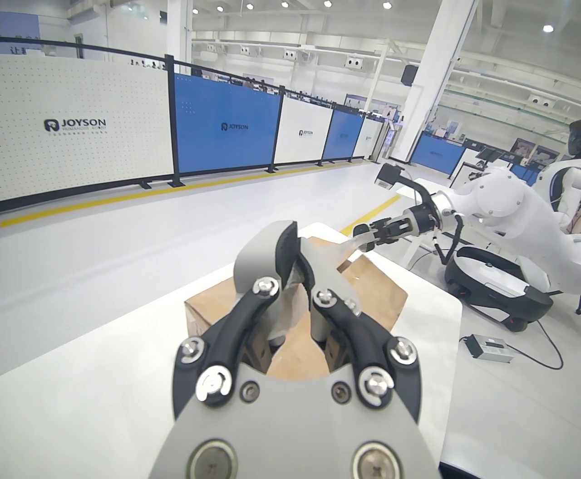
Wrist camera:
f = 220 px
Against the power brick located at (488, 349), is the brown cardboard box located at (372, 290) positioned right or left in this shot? left
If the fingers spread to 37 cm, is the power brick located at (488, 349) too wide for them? No.
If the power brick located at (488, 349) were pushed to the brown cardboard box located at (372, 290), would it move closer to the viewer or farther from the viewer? closer
